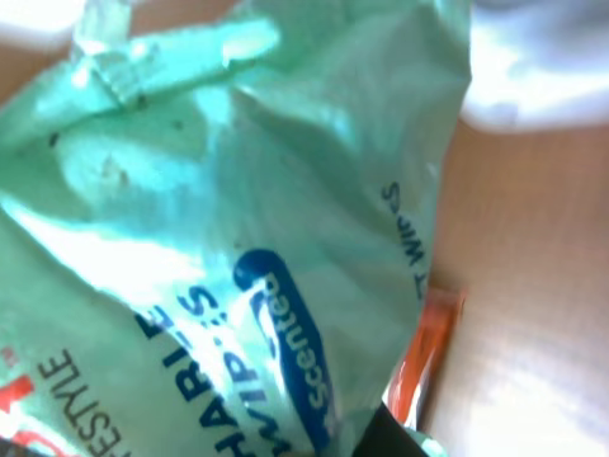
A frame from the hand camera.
Query: From the viewpoint of this shot, is point (x=484, y=45) under 11 cm away? (yes/no)
Result: no
Query: Compute the depth of point (x=36, y=329) in camera coordinates. Answer in centimeters. Just the number.
Result: 6.1
Query: From the camera's point of view, is point (x=557, y=311) or point (x=354, y=408) farther away?
Result: point (x=557, y=311)
